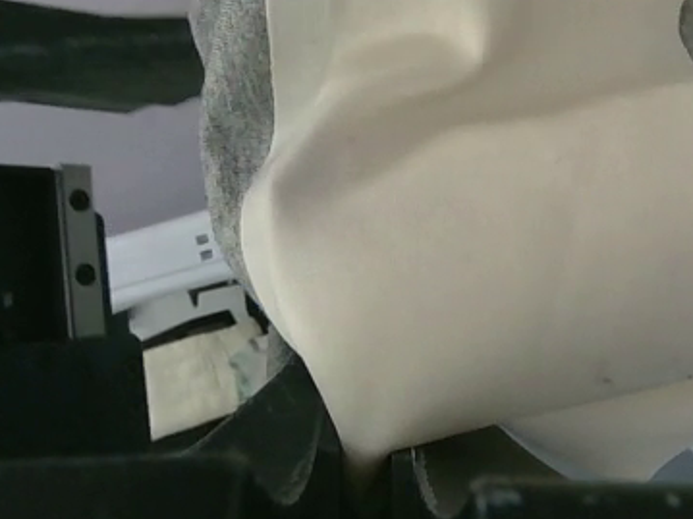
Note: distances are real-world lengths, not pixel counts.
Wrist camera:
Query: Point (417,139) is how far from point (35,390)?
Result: 126 millimetres
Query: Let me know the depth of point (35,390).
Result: 183 millimetres
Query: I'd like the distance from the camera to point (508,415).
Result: 92 millimetres
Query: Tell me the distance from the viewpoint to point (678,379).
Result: 97 millimetres
